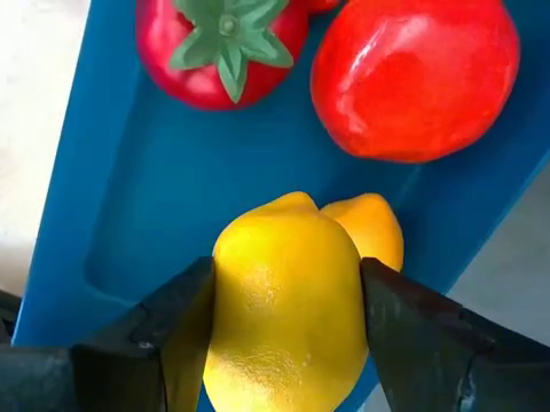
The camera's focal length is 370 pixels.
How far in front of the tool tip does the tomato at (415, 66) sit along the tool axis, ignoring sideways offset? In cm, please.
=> around 5.6 cm
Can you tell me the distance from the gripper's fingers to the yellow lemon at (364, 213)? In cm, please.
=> around 9.7 cm
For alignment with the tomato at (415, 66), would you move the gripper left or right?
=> right
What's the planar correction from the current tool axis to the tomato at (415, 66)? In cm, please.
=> right by 5.7 cm, up by 5.9 cm
